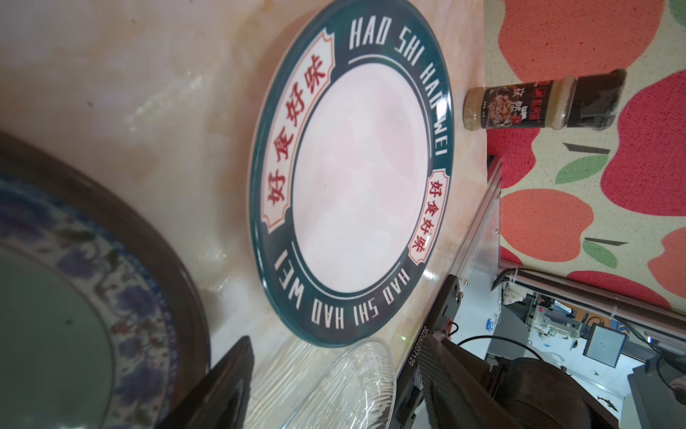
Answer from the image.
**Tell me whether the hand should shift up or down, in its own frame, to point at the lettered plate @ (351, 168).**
up

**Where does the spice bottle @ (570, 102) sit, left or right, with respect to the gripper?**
right

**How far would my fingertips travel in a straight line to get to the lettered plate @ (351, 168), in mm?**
84 mm

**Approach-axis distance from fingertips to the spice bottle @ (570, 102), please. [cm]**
14.7 cm

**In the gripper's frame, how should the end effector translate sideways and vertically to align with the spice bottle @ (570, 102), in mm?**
right: 188 mm and up: 74 mm

